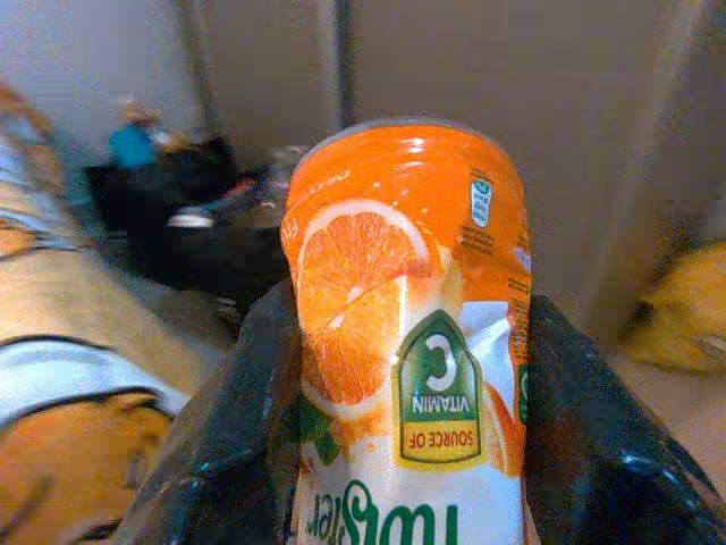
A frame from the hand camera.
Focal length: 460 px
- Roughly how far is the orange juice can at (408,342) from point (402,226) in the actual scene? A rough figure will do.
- Measured point to point, the orange juice can at (408,342) and point (402,226) are 2 cm apart.
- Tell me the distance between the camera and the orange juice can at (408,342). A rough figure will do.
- The estimated depth of the orange juice can at (408,342) from the camera is 7 cm.
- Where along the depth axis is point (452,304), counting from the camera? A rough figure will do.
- The distance between the camera and point (452,304) comes out to 7 cm.
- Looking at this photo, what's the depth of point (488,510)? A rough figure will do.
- Point (488,510) sits 7 cm from the camera.
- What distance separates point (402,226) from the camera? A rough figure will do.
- The range from the camera to point (402,226) is 7 cm.
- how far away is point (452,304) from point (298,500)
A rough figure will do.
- As the crow flies, point (298,500) to point (452,304) is 4 cm.
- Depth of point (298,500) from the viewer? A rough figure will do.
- Point (298,500) has a depth from the camera of 8 cm.
